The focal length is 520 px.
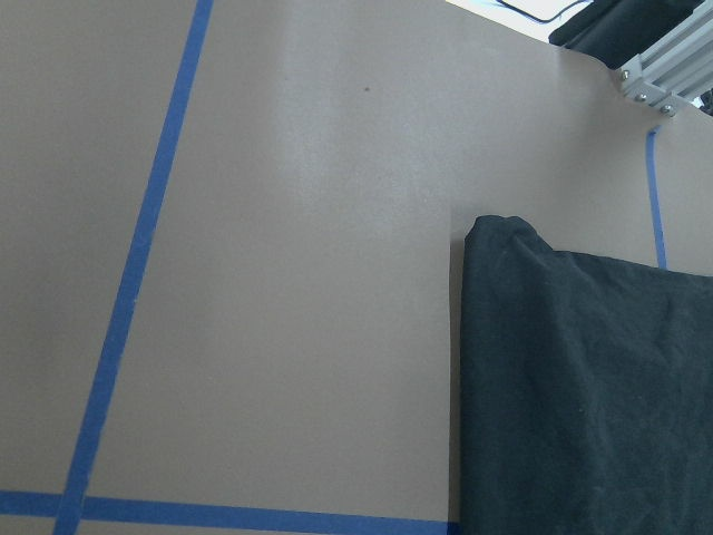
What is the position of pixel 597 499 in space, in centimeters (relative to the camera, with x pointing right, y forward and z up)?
(15.1, 32.4, -14.4)

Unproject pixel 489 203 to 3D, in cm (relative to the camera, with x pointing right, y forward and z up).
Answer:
(9.9, 38.6, 5.0)

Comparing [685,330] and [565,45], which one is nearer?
[685,330]

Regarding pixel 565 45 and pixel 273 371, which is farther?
pixel 565 45

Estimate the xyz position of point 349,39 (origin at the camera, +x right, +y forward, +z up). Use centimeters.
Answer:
(-0.6, 38.2, 17.0)

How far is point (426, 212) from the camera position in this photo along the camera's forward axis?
36.2 centimetres

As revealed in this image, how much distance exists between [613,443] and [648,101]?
32.2 cm

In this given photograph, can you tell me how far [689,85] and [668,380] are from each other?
267 mm

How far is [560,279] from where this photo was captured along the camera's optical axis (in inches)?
14.51

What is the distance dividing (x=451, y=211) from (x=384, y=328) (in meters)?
0.105

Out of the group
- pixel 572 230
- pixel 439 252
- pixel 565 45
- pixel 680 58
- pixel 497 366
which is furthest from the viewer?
pixel 565 45

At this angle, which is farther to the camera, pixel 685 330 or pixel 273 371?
pixel 685 330

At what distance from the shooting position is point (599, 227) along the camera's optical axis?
42.2cm

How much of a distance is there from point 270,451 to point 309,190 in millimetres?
159

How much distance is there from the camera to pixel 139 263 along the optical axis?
0.280m

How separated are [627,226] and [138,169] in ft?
1.242

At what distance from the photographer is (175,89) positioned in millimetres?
318

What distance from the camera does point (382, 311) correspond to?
1.069ft

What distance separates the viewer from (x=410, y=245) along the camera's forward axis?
34.8 cm

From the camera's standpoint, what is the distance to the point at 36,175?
27.3 cm

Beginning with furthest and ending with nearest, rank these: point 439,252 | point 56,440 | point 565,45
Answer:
point 565,45 > point 439,252 > point 56,440

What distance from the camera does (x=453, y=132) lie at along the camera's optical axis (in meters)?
0.393
